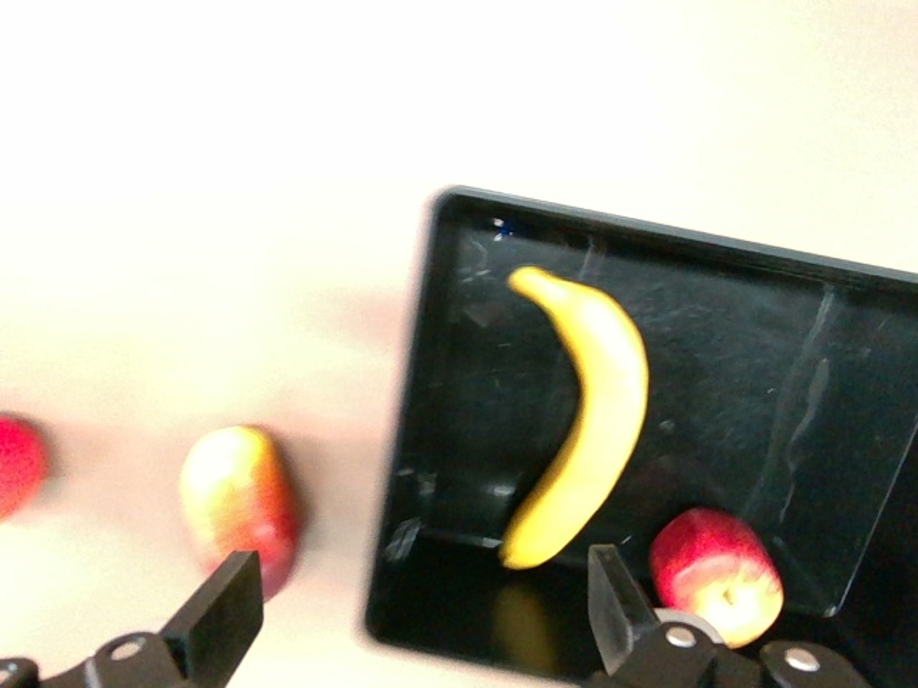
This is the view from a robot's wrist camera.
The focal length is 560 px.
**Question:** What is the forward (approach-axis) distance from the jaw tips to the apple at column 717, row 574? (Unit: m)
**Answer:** 0.163 meters

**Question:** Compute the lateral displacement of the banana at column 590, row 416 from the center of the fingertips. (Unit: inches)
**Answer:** right: 3.3 inches

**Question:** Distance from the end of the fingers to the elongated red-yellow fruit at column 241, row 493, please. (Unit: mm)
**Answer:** 235 millimeters

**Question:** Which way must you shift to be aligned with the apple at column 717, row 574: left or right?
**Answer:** right

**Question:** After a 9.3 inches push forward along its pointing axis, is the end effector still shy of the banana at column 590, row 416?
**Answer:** no

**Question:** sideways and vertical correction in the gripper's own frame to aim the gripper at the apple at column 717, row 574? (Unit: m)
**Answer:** right: 0.164 meters; down: 0.088 meters

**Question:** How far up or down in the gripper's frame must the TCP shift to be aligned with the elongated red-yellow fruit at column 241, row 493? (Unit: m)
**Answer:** down: 0.047 meters

